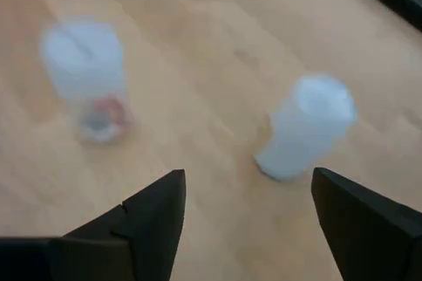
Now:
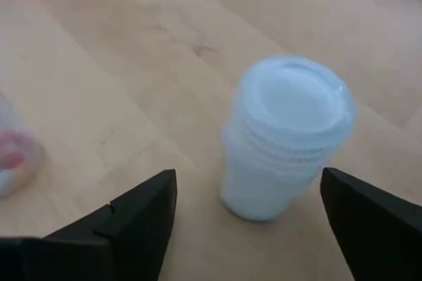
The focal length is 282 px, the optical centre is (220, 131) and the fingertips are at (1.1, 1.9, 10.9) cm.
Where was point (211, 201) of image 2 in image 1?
[248, 161]
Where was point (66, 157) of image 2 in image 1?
[150, 124]
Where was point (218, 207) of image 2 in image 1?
[252, 166]
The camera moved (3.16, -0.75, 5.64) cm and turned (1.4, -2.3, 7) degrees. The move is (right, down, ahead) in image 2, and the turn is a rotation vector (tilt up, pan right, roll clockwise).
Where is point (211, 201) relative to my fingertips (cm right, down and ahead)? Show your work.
Same point in image 1: (248, 161)
Lens distortion: small
Without the rotation = (248, 161) rotated by (-1.4, 2.3, -7) degrees = (263, 164)
Shift in x = 263 - 211 = 52 px
Pixels from centre = 263 - 220 = 43 px
Depth = (focal length × move right - pixels from centre × move ahead) / shift = (282 × 3.16 - 43 × 5.64) / 52 = (891.12 - 242.52) / 52 = 648.6 / 52 = 12.5 cm
Right of the camera = (x - centre x) × depth / focal length = (211 - 220) × 12.5 / 282 = -0.4 cm
Down from the camera = (y - centre y) × depth / focal length = (201 - 131) × 12.5 / 282 = 3.1 cm
Offset = (right, down, depth) - fingertips = (-0.4, 3.1, 12.5) - (1.1, 1.9, 10.9) = (-1.5, 1.2, 1.6) cm
Is that point where the fingertips would close? maybe
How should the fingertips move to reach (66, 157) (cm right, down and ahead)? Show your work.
Same point in image 1: (150, 124)
Lens distortion: small
Without the rotation = (150, 124) rotated by (-1.4, 2.3, -7) degrees = (162, 139)
Shift in x = 162 - 66 = 96 px
Pixels from centre = 162 - 220 = -58 px
Depth = (focal length × move right - pixels from centre × move ahead) / shift = (282 × 3.16 - (-58) × 5.64) / 96 = (891.12 - (-327.12)) / 96 = 1218.24 / 96 = 12.7 cm
Right of the camera = (x - centre x) × depth / focal length = (66 - 220) × 12.7 / 282 = -6.9 cm
Down from the camera = (y - centre y) × depth / focal length = (157 - 131) × 12.7 / 282 = 1.2 cm
Offset = (right, down, depth) - fingertips = (-6.9, 1.2, 12.7) - (1.1, 1.9, 10.9) = (-8.0, -0.7, 1.8) cm
Is that point where the fingertips would close? no
